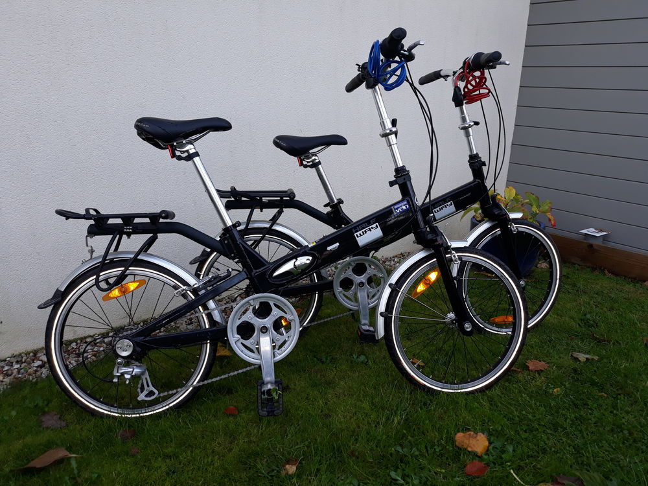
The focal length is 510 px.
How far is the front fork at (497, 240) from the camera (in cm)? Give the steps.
Endpoints: (492, 193), (525, 276)
Physical span ≈ 34.7 cm
Span in the image = √((525 − 492)² + (276 − 193)²) = 89 px
Depth = focal length × physical span / span in the image = 510 × 34.7 / 89 = 198.8 cm
